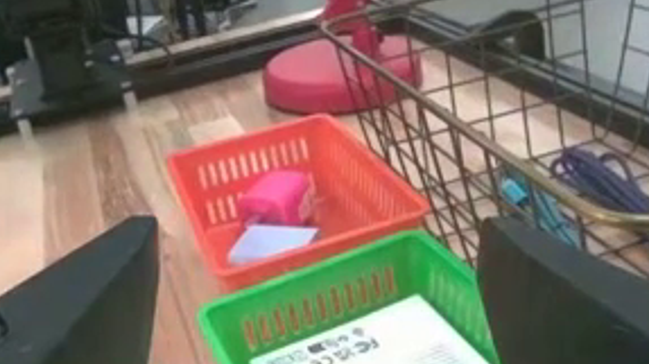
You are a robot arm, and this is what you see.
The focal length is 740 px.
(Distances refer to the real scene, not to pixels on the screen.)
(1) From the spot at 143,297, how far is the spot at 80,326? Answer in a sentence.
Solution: Taking depth into account, the spot at 143,297 and the spot at 80,326 are 2.2 centimetres apart.
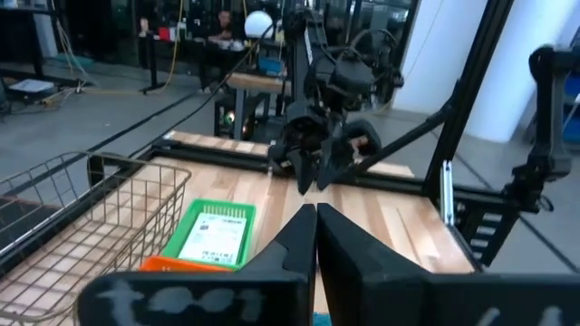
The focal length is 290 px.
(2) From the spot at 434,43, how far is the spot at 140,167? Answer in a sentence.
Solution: Taking depth into account, the spot at 434,43 and the spot at 140,167 are 431.4 centimetres apart.
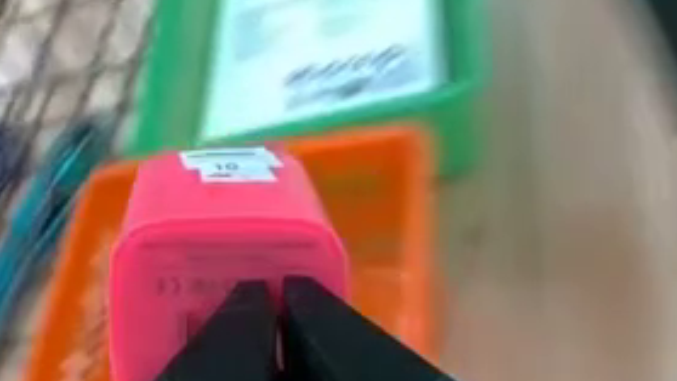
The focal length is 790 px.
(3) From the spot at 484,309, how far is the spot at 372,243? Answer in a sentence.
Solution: Taking depth into account, the spot at 484,309 and the spot at 372,243 are 3.8 centimetres apart.
